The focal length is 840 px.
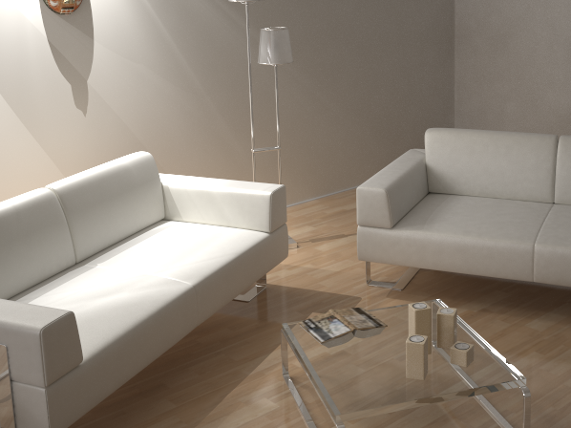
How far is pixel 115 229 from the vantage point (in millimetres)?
4030

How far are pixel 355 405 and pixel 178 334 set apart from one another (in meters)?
0.93

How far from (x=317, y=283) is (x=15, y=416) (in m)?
1.94

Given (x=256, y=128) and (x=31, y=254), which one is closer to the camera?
(x=31, y=254)

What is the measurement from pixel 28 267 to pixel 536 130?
404 cm

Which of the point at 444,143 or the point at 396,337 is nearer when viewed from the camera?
the point at 396,337

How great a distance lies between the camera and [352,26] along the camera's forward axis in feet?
19.2

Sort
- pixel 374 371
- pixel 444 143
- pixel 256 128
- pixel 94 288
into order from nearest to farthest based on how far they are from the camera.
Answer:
1. pixel 374 371
2. pixel 94 288
3. pixel 444 143
4. pixel 256 128

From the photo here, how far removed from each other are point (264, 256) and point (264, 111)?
1681mm

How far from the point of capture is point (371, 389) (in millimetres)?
2944

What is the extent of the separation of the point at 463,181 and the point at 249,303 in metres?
1.33

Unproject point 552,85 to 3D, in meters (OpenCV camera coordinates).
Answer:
(1.97, -0.94, 5.98)

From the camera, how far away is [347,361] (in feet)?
10.3

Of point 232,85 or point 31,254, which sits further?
point 232,85

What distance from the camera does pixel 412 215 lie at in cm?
428

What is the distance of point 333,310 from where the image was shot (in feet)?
11.2

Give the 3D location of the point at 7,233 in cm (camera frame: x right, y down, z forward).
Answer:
(-111, 7, 347)

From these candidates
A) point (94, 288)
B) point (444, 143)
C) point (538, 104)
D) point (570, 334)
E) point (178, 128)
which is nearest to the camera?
point (94, 288)

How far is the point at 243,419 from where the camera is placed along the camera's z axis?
3285mm

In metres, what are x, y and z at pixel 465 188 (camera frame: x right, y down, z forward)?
(0.98, -0.14, 4.54)

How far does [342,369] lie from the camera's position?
309 cm

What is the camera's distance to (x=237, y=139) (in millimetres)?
5438

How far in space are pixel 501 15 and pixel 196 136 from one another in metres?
2.61
